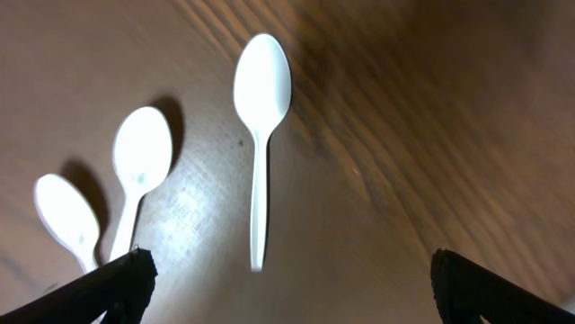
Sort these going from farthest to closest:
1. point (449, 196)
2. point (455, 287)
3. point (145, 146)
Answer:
point (449, 196) > point (145, 146) > point (455, 287)

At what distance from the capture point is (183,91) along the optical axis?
19.6 cm

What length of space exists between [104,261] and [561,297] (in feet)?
1.216

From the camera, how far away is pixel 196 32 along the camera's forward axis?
0.612 ft

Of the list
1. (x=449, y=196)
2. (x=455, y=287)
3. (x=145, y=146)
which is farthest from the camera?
(x=449, y=196)

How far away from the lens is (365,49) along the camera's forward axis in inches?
7.46

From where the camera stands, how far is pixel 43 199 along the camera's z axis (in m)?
0.204

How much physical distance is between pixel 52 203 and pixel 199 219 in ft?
0.338

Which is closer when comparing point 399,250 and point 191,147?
point 191,147

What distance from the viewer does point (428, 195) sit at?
215 millimetres

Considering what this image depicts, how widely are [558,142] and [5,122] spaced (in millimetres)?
389

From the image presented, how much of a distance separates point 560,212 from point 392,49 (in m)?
0.181

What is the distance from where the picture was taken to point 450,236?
0.224m

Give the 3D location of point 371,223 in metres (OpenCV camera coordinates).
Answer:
(0.062, 0.046, 0.221)

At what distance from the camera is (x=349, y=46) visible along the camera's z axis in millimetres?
189

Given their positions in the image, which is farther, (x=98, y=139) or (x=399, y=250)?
(x=399, y=250)

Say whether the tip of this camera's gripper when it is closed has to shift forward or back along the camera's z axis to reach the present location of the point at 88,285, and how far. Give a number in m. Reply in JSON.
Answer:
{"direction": "back", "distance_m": 0.027}

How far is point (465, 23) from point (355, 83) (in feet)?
0.259

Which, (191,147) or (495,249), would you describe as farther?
(495,249)

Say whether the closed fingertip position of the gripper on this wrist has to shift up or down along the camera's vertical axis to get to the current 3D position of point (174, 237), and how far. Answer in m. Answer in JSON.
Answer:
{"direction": "down", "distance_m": 0.023}

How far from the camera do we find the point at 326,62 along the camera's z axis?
0.191 m

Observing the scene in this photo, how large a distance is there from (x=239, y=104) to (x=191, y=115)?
0.034 m

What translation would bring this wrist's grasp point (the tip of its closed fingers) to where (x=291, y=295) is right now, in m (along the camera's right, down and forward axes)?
(0.002, 0.074, 0.142)

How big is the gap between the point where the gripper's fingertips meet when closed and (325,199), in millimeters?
124

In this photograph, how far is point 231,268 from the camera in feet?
0.755

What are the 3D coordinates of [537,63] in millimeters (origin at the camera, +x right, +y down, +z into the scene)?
(165, -66, 192)

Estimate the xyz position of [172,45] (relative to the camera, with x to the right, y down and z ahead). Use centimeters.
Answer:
(-7.6, -7.6, 18.8)
